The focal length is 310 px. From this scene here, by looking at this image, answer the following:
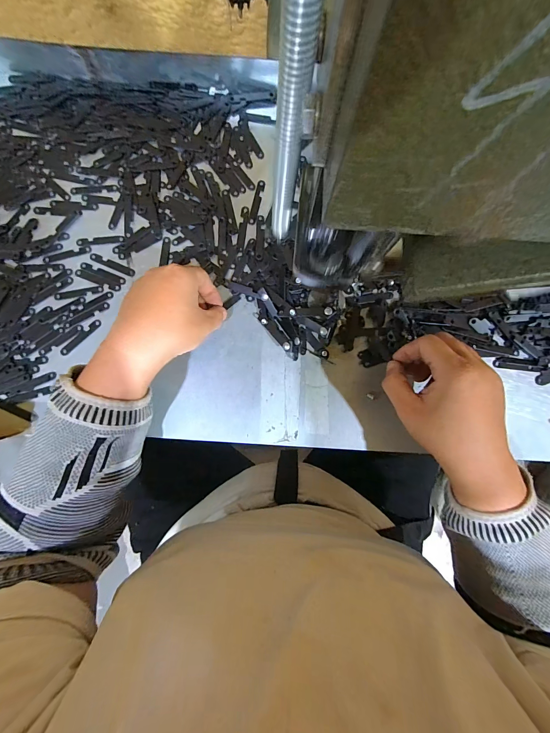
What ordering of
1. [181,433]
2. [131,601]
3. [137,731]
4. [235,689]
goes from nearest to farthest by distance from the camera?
[137,731] → [235,689] → [131,601] → [181,433]

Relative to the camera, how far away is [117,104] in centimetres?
35.2

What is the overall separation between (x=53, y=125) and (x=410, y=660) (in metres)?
0.584

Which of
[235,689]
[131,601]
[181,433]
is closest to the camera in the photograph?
[235,689]

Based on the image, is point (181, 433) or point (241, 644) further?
point (181, 433)

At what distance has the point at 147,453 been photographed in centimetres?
51.0

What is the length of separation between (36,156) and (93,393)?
30.8cm

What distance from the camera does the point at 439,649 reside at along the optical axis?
0.204 meters

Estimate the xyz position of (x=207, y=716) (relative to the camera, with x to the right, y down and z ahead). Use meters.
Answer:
(-0.037, 0.191, 0.169)

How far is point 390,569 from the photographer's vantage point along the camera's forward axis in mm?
257

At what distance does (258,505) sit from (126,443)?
0.701 feet

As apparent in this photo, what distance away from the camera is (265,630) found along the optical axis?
0.214 meters

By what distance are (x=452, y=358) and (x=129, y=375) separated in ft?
0.814

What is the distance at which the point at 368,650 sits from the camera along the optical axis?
0.675ft

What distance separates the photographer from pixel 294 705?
180 mm

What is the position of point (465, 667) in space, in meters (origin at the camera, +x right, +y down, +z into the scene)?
(0.122, 0.194, 0.200)

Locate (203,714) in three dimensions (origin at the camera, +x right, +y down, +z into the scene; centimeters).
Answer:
(-3.9, 19.0, 17.0)

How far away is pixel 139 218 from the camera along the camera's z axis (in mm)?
343

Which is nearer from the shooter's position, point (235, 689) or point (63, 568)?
point (235, 689)

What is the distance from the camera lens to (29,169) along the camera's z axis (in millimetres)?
347

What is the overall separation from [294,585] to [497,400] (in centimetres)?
21.7

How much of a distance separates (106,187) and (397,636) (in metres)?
0.489

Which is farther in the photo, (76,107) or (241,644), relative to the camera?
(76,107)
